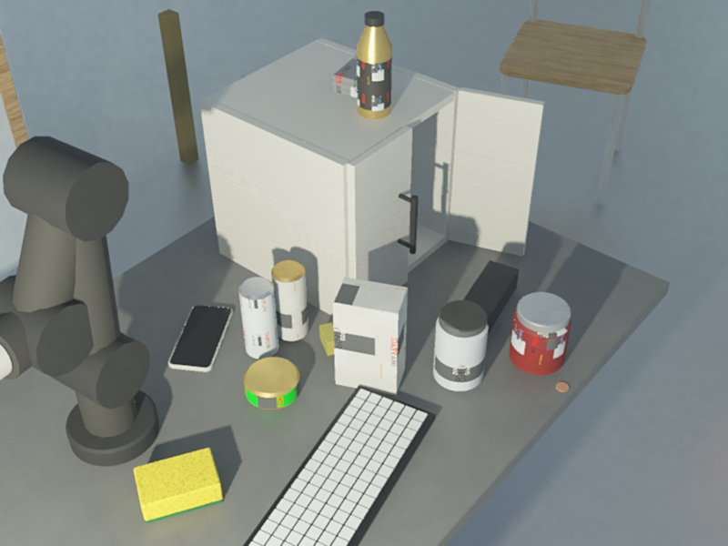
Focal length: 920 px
Tell me the distance from the viewpoint to the can at (272, 383).
[1] 2.71 meters [2] 1.39 meters [3] 5.28 meters
Answer:
2
Need the farther of the box at (369, 335) and point (509, 280) from the camera.
[1] the box at (369, 335) [2] point (509, 280)
Answer:
2
Tell me the distance between the camera and the jar at (460, 345).
[1] 2.05 meters [2] 0.89 meters [3] 3.12 meters [4] 1.35 meters
Answer:
4
